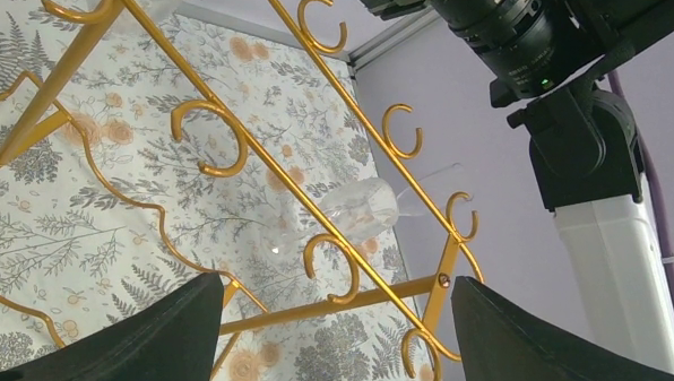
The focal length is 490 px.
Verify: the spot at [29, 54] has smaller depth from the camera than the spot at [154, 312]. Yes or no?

no

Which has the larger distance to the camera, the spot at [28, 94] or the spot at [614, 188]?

spot at [28, 94]

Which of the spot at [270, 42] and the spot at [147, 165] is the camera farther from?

spot at [270, 42]

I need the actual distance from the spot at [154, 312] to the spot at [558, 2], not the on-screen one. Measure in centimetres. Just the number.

29

